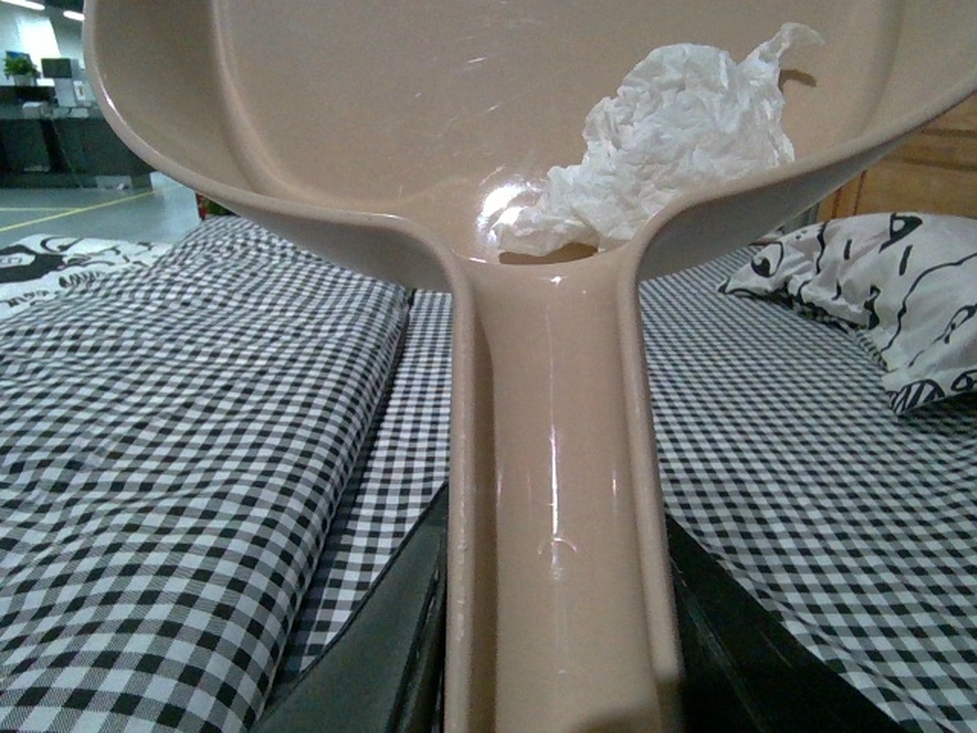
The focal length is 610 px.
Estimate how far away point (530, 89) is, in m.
0.176
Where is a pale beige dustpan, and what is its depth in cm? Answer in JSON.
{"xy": [382, 124], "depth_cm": 18.3}
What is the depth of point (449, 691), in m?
0.070
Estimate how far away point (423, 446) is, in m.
0.669
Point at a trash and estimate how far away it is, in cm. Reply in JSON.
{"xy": [655, 147], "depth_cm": 15.1}
